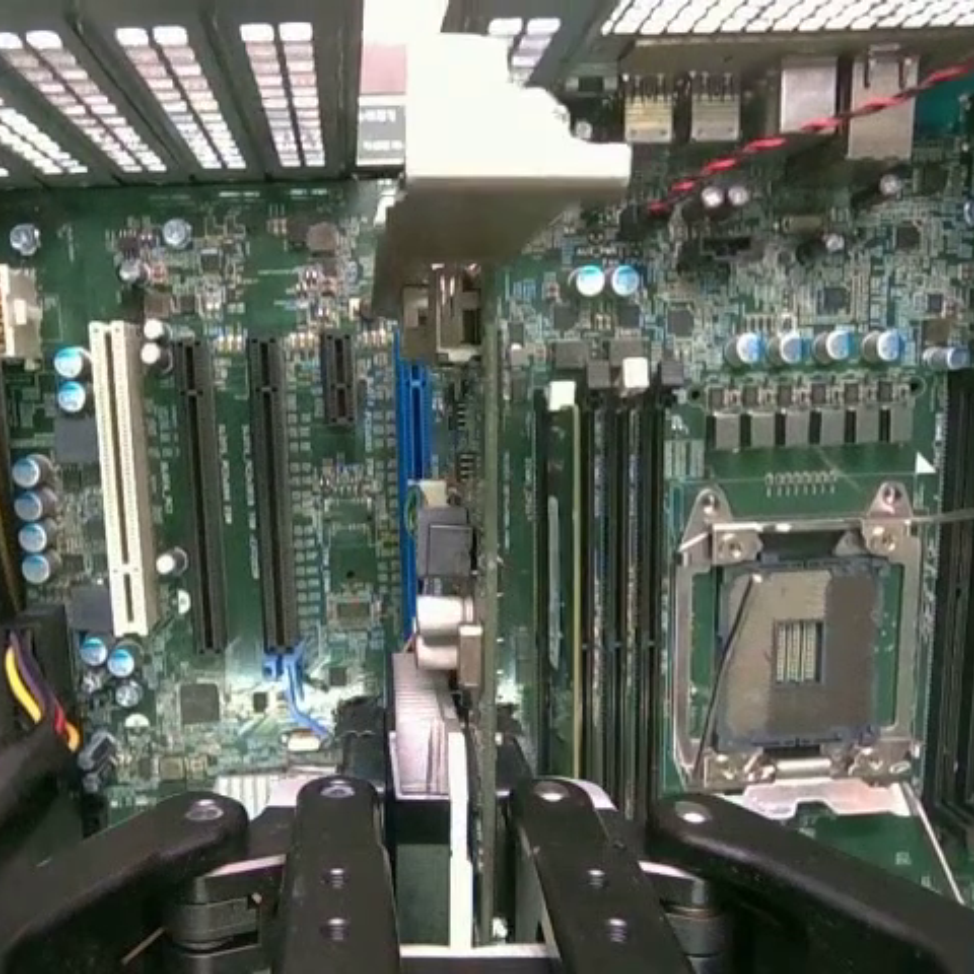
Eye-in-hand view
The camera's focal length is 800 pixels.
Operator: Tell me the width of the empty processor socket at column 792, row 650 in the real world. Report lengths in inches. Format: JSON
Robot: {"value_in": 1.8}
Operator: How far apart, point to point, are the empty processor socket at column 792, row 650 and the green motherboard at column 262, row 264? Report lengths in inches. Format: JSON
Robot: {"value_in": 7.7}
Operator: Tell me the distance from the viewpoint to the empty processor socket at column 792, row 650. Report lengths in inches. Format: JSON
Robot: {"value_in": 9.6}
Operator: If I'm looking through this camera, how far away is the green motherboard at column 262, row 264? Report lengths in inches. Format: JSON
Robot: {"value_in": 8.8}
